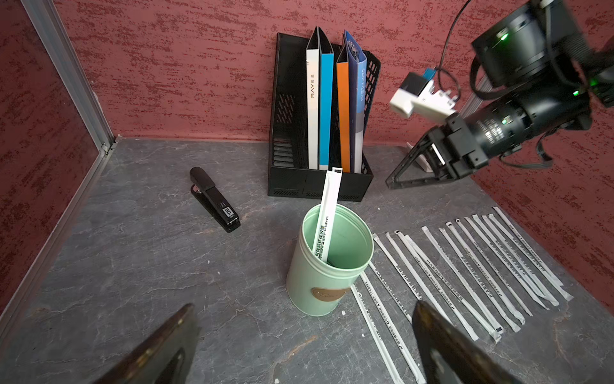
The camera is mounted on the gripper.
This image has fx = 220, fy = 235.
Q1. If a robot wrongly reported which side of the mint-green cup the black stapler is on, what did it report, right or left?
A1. right

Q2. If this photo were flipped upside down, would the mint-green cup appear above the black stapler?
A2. yes

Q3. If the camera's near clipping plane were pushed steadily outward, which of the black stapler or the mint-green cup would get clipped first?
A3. the mint-green cup

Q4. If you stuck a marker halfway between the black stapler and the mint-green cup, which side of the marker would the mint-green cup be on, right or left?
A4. right

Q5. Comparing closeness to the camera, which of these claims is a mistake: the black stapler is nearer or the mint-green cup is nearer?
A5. the black stapler is nearer

